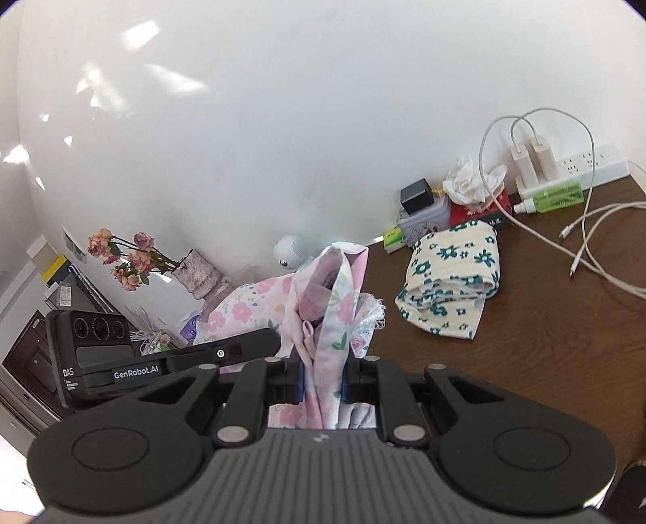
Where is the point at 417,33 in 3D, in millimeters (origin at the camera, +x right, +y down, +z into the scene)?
(147, -374, 341)

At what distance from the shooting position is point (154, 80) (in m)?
0.573

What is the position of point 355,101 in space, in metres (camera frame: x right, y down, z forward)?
(0.058, -0.308, 0.475)

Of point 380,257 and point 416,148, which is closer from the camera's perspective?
point 416,148

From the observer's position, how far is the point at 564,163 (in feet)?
1.180

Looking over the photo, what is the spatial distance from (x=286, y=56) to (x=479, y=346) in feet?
1.855

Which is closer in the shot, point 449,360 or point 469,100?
point 449,360

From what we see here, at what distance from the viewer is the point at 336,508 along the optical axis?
0.036 meters

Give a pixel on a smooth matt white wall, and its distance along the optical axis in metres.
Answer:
(283, 121), 0.561 metres

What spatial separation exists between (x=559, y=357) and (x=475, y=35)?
0.452 metres

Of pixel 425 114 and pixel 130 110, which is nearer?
pixel 425 114

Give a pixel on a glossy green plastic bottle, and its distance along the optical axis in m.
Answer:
(553, 196), 0.350 m

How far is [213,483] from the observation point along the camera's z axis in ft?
0.130

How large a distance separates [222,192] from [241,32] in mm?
446

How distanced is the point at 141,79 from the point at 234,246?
0.607 m

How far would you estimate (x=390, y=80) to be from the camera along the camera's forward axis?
1.380ft

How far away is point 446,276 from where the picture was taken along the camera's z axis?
0.360 meters

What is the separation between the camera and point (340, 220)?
69.4cm

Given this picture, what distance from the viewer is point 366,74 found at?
429 mm
